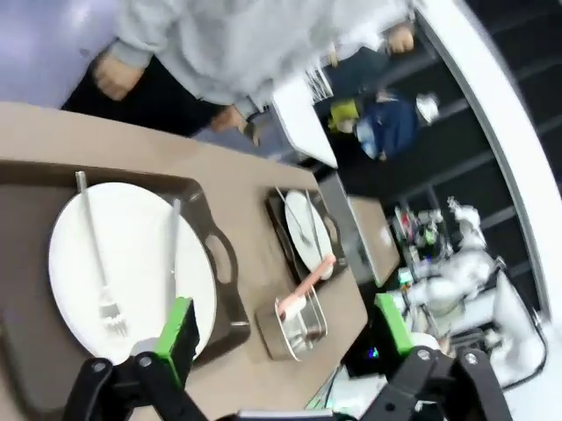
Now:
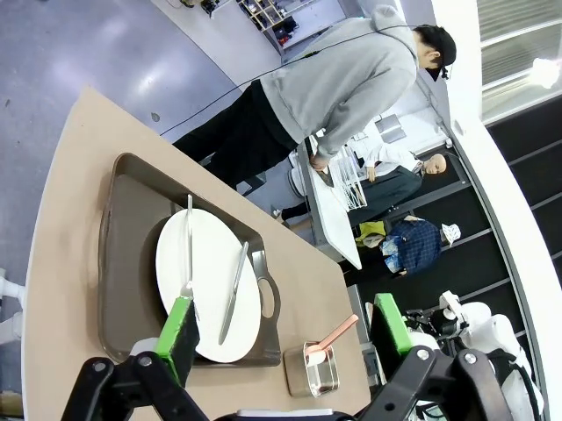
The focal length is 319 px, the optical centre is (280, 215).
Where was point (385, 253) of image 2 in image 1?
[360, 139]
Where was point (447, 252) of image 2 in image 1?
[426, 129]
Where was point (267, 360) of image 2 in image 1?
[235, 334]
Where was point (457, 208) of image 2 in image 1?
[430, 84]
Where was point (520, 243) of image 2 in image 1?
[501, 118]
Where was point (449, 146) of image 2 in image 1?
[412, 21]
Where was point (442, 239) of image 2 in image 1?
[418, 118]
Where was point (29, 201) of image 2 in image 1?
out of view
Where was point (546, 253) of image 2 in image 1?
[530, 129]
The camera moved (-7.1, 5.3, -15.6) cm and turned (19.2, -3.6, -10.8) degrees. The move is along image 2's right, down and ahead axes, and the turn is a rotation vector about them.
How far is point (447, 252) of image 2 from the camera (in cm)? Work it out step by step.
In image 1: (426, 129)
Lens distortion: too large to triangulate
Depth: about 402.9 cm
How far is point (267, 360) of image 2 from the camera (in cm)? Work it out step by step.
In image 1: (235, 334)
Lens distortion: too large to triangulate
Depth: about 55.8 cm
